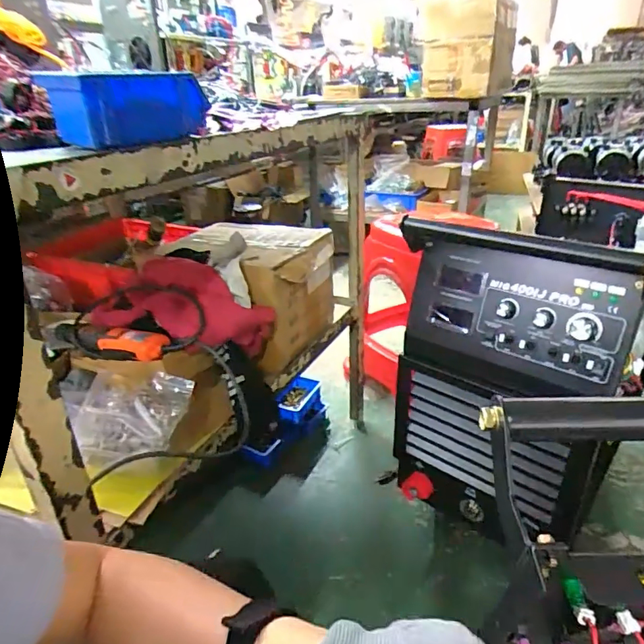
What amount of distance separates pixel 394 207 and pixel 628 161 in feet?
3.430

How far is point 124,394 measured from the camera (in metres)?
0.663

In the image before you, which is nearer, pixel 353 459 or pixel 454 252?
pixel 454 252

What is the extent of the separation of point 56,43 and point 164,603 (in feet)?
4.527

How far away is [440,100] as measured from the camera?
1.876 meters

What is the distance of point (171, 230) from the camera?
1.193 m

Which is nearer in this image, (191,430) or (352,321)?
(191,430)

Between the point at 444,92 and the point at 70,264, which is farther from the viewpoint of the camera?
the point at 444,92

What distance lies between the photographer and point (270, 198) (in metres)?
2.411

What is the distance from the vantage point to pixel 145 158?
472mm

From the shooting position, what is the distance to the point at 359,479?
1.095 m

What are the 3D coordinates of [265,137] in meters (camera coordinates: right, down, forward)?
(-0.077, -0.252, 0.646)

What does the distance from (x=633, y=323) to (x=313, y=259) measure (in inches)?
19.59

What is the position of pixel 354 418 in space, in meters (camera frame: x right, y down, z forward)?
(0.089, 0.263, 1.287)

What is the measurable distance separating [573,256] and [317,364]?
3.173ft

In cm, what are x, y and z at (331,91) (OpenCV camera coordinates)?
(4.4, -105.6, 216.5)

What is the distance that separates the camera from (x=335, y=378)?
1421mm

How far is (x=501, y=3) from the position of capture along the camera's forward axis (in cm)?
161.9

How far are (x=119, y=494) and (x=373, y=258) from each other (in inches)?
33.39

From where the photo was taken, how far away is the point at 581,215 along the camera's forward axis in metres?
1.090

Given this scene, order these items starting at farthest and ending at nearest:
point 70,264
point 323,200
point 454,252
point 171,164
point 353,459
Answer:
point 323,200 → point 353,459 → point 70,264 → point 454,252 → point 171,164

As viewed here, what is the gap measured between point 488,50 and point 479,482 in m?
1.517

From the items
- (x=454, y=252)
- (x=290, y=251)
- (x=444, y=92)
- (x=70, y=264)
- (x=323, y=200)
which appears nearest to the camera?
(x=454, y=252)
